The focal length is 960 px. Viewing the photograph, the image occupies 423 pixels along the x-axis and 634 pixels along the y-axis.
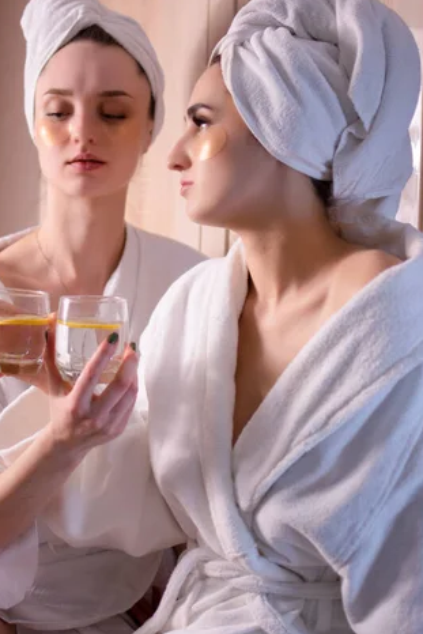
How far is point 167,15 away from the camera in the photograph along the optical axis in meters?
2.33

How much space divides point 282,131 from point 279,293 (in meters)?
0.23

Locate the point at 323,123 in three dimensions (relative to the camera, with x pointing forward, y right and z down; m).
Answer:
(1.27, 0.15, -0.26)

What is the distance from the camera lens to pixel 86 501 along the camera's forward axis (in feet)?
4.54

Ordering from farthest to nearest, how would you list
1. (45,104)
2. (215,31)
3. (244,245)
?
(215,31) > (45,104) > (244,245)

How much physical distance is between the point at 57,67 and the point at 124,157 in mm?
204

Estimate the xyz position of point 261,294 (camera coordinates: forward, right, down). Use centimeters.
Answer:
(139, 7, -3)

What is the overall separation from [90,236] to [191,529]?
2.11 feet

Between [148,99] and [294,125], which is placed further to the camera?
[148,99]

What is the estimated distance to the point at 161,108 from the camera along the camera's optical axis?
74.8 inches

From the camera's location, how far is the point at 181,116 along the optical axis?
228 centimetres

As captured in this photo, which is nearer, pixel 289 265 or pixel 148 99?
pixel 289 265

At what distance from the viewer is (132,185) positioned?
245 cm

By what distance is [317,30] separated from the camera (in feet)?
4.35

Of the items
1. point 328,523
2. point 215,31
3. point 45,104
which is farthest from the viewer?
point 215,31

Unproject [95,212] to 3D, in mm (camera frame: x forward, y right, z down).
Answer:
(1780, -214, -193)

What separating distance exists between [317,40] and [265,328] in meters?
0.41

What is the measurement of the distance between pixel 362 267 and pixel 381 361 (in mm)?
148

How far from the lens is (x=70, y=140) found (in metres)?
1.74

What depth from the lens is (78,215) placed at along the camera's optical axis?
1779mm

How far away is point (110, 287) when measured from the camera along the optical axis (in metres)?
1.77

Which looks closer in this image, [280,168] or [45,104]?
[280,168]

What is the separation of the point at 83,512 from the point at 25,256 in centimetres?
60
